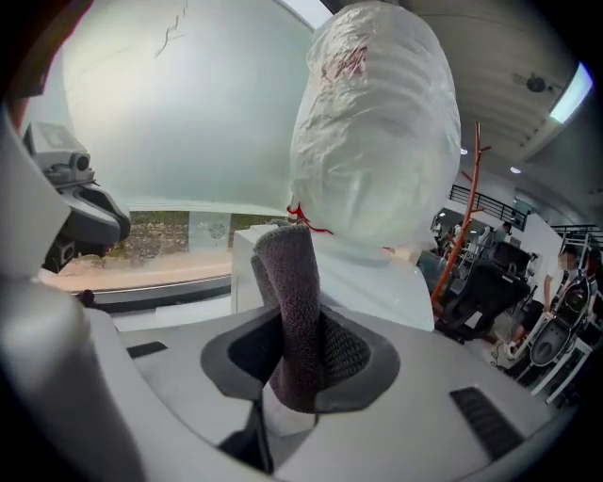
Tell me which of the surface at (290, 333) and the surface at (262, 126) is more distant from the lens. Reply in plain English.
Between the surface at (262, 126) and the surface at (290, 333), the one that lies farther from the camera is the surface at (262, 126).
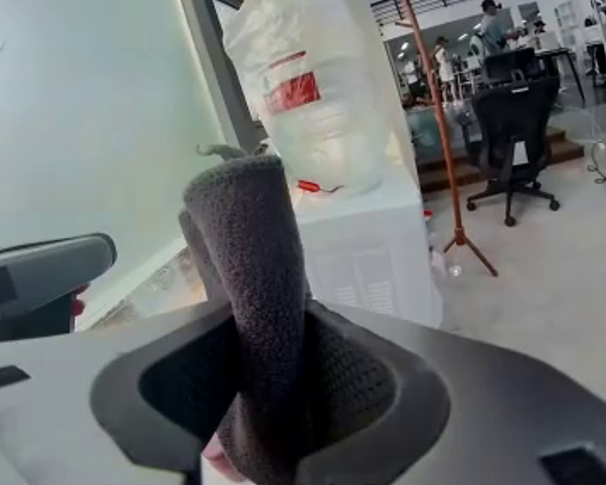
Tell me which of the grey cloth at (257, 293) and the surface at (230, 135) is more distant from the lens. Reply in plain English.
Between the surface at (230, 135) and the grey cloth at (257, 293), the one that lies farther from the camera is the surface at (230, 135).
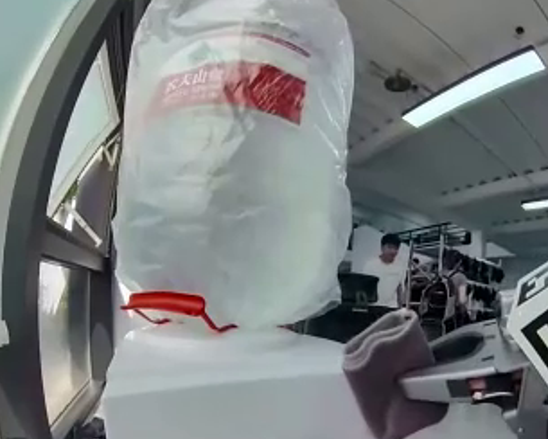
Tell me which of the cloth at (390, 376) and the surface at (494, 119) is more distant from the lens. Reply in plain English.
Between the surface at (494, 119) and the cloth at (390, 376), the one that lies farther from the camera is the surface at (494, 119).
